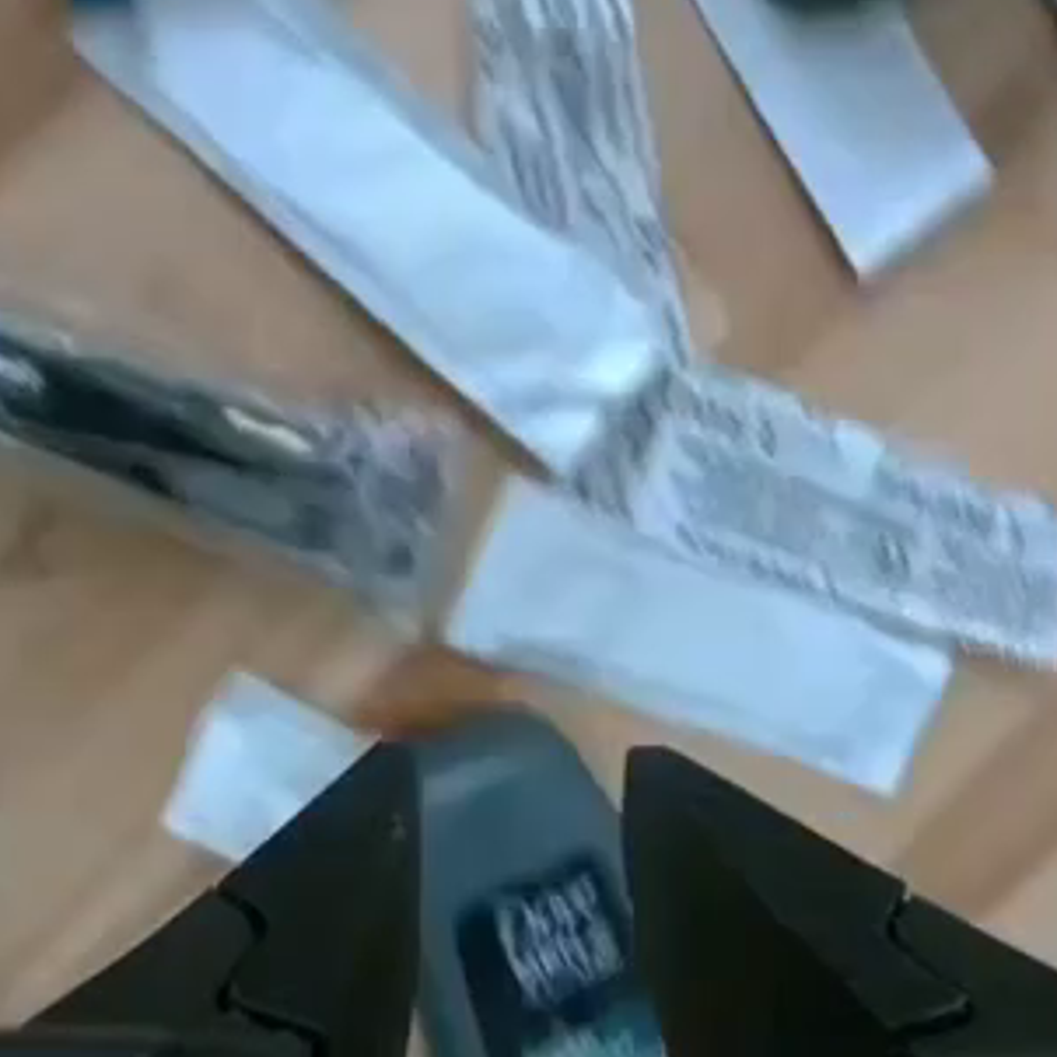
Q1. Check which of the wrapped razor @ (169, 432) and the white sachets @ (691, 638) is farther from the camera.
A1. white sachets

Q2. For the white sachets @ (691, 638), is its width over 43 millimetres? Reply YES or NO.
A2. NO

